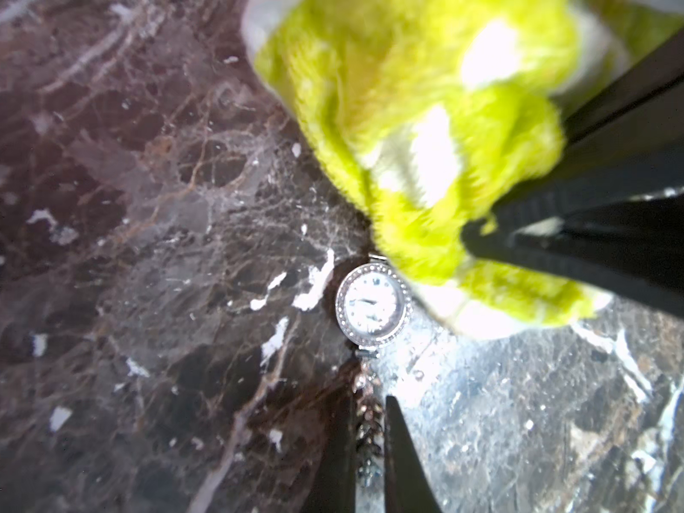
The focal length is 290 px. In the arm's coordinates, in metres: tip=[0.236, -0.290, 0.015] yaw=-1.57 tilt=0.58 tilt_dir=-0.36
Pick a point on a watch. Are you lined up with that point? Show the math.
Watch: pixel (372, 303)
Spot straight below the gripper: (368, 407)
Error right in the picture: about 0.001 m
Error up in the picture: about 0.033 m
Picture right, in the arm's axes = (cos(yaw), sin(yaw)) = (cos(-1.57), sin(-1.57)) = (0.001, -1.000)
Picture up, in the arm's axes = (-sin(yaw), cos(yaw)) = (1.000, 0.001)
Move = error right * picture right + error up * picture up = 0.001 * (0.001, -1.000) + 0.033 * (1.000, 0.001) = (0.033, -0.001) m
Target = tip + move = (0.236, -0.290) + (0.033, -0.001) = (0.269, -0.291) m
Length of the move = sqrt(0.033^2 + (-0.001)^2) = 0.033 m
Lined up (within 0.02 m)? 0.033 >= 0.02, so no
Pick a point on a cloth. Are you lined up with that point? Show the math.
Cloth: pixel (426, 93)
Spot straight below the gripper: (368, 407)
Error right in the picture: about 0.002 m
Error up in the picture: about 0.077 m
Picture right, in the arm's axes = (cos(yaw), sin(yaw)) = (cos(-1.57), sin(-1.57)) = (0.001, -1.000)
Picture up, in the arm's axes = (-sin(yaw), cos(yaw)) = (1.000, 0.001)
Move = error right * picture right + error up * picture up = 0.002 * (0.001, -1.000) + 0.077 * (1.000, 0.001) = (0.077, -0.002) m
Target = tip + move = (0.236, -0.290) + (0.077, -0.002) = (0.313, -0.292) m
Length of the move = sqrt(0.077^2 + (-0.002)^2) = 0.077 m
Lined up (within 0.02 m)? 0.077 >= 0.02, so no
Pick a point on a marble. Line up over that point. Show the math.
Marble: pixel (150, 195)
Spot straight below the gripper: (368, 407)
Error right in the picture: about -0.069 m
Error up in the picture: about 0.065 m
Picture right, in the arm's axes = (cos(yaw), sin(yaw)) = (cos(-1.57), sin(-1.57)) = (0.001, -1.000)
Picture up, in the arm's axes = (-sin(yaw), cos(yaw)) = (1.000, 0.001)
Move = error right * picture right + error up * picture up = -0.069 * (0.001, -1.000) + 0.065 * (1.000, 0.001) = (0.065, 0.069) m
Target = tip + move = (0.236, -0.290) + (0.065, 0.069) = (0.301, -0.221) m
Length of the move = sqrt(0.065^2 + 0.069^2) = 0.095 m
Already lined up (within 0.02 m)? 0.095 >= 0.02, so no
